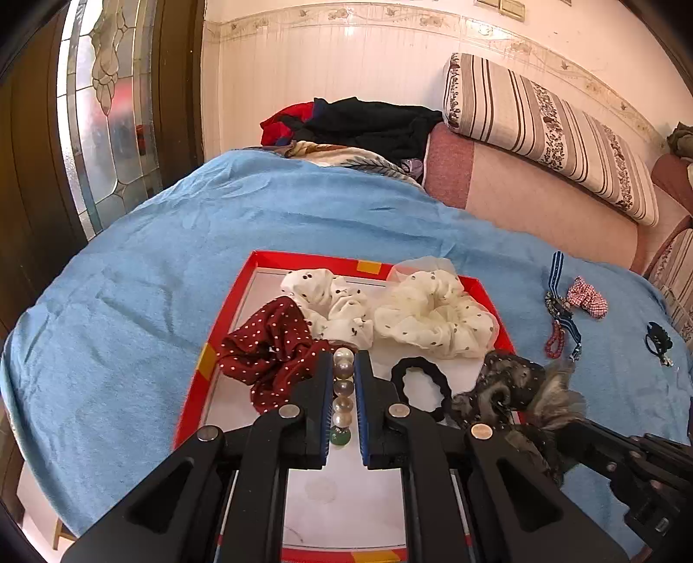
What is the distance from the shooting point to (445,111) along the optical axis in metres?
0.46

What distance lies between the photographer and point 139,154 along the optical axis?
598 mm

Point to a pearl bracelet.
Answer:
(344, 389)

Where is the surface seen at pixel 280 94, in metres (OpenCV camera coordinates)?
(-0.231, -0.705, 0.751)

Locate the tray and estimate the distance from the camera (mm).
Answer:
(312, 259), 278 mm

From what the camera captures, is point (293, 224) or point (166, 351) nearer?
point (166, 351)

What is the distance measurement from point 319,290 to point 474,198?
50.0 cm

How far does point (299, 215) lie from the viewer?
0.40 m

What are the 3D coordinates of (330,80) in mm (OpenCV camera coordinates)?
(-46, -696, 684)

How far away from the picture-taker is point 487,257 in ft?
1.23

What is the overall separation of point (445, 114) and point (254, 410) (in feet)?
2.09

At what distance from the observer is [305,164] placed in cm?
54.0

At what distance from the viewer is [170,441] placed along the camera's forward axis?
0.14 meters

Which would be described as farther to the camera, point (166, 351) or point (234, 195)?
point (234, 195)

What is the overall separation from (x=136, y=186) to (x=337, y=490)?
97.7cm

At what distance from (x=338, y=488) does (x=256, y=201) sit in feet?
1.44

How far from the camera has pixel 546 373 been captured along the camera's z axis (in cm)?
11.4

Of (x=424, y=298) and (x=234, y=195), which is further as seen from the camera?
(x=234, y=195)

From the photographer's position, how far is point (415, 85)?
0.63 metres
